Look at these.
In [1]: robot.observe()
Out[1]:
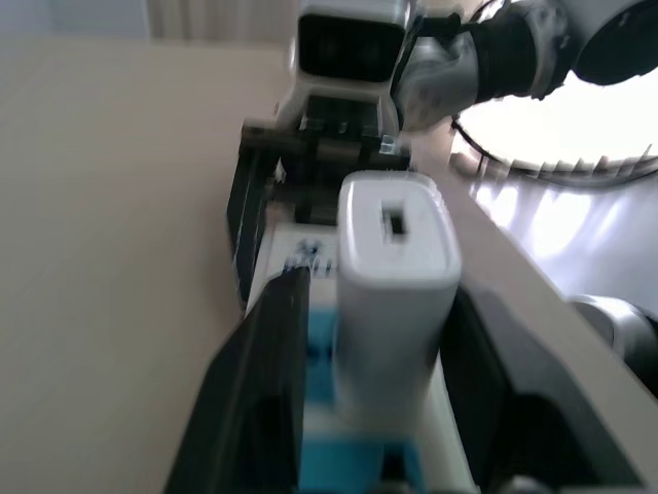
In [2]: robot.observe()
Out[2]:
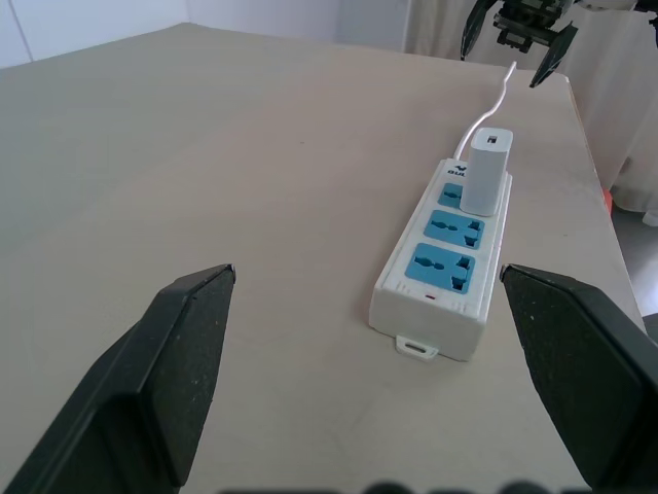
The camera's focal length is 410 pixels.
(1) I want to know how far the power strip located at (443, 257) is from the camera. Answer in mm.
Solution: In this image, the depth of the power strip located at (443, 257) is roughly 224 mm.
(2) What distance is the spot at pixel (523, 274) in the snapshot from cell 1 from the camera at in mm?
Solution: Relative to the camera, the spot at pixel (523, 274) in the snapshot from cell 1 sits at a depth of 212 mm.
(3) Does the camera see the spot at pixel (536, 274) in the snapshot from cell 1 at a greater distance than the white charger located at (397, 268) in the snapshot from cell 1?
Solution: Yep.
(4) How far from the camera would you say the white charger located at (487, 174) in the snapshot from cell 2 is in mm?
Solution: Seen from the camera, the white charger located at (487, 174) in the snapshot from cell 2 lies at a depth of 244 mm.
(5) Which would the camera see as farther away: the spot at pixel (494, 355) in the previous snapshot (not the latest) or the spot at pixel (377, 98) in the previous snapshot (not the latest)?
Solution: Out of the spot at pixel (494, 355) in the previous snapshot (not the latest) and the spot at pixel (377, 98) in the previous snapshot (not the latest), the one further from the camera is the spot at pixel (377, 98) in the previous snapshot (not the latest).
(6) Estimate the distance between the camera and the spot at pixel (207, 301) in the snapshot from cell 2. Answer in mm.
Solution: The camera sees the spot at pixel (207, 301) in the snapshot from cell 2 at a depth of 84 mm.
